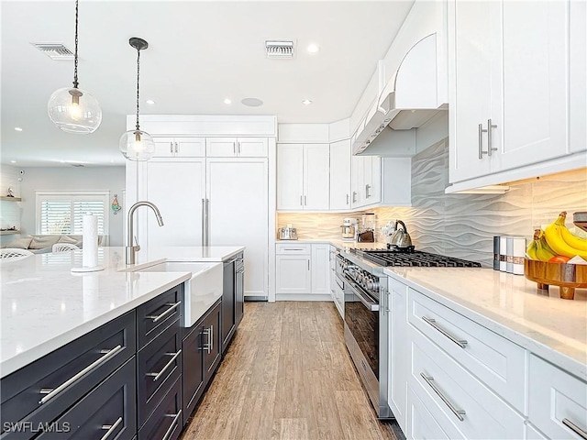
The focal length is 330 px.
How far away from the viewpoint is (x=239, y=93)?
409cm

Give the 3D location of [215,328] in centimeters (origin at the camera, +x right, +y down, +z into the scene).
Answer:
(-57, 80, 244)

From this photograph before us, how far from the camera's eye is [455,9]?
63.9 inches

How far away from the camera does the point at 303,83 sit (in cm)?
377

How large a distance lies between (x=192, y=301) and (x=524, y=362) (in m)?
1.46

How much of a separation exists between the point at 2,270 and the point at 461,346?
217cm

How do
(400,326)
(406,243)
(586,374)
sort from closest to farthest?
1. (586,374)
2. (400,326)
3. (406,243)

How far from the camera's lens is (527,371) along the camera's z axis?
77 centimetres

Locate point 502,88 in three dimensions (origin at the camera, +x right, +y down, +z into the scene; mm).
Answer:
(786, -496, 1247)

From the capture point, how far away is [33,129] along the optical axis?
225 inches

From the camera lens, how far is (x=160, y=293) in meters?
1.39

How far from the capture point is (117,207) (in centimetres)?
950

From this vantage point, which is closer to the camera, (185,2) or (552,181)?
(552,181)

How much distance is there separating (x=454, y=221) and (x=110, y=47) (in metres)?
3.28

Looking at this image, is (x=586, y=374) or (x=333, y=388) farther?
(x=333, y=388)

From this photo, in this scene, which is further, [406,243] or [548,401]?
[406,243]

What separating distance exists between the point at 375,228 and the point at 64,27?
404 centimetres

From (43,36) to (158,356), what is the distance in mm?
3032

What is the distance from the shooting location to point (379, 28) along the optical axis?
8.75ft

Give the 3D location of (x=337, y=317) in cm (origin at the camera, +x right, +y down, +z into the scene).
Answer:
(54, 121, 411)

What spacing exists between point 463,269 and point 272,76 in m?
2.81

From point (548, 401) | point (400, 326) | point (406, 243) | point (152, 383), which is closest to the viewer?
point (548, 401)

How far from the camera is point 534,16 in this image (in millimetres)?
1063
